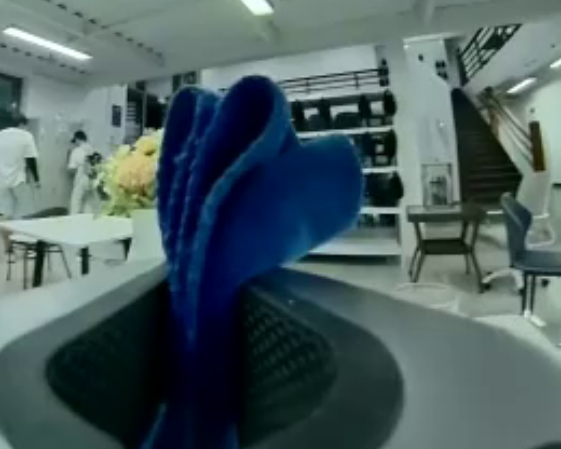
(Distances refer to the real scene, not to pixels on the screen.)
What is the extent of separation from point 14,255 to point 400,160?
157.36 inches

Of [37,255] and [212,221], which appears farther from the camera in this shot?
[37,255]

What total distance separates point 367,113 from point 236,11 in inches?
71.57

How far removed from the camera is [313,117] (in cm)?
342.7

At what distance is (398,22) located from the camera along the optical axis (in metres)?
3.307

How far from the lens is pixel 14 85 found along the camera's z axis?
3443 mm

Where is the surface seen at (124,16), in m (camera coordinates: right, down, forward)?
(-1.708, -2.234, 2.785)

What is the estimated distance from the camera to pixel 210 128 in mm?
92

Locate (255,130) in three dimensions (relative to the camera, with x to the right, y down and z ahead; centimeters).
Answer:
(-0.7, -2.8, 9.7)

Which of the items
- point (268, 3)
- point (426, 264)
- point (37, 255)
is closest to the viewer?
point (37, 255)

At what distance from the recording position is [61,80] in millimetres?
3711

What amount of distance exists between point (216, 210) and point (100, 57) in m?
4.584

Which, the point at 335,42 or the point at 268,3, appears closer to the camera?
the point at 268,3

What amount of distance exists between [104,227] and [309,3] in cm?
303.8

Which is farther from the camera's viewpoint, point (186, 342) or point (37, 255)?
point (37, 255)

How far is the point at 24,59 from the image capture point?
3.217 meters

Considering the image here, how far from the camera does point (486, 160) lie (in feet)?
19.345

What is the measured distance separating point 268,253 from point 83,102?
17.105 feet

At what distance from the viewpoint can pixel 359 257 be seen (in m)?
3.738

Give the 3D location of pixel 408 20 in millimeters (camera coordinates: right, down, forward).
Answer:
(1621, -2218, 3264)

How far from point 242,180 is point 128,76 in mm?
4690

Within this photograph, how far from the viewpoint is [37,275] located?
1.440 m

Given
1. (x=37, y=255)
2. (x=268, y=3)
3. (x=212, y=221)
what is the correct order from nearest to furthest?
1. (x=212, y=221)
2. (x=37, y=255)
3. (x=268, y=3)
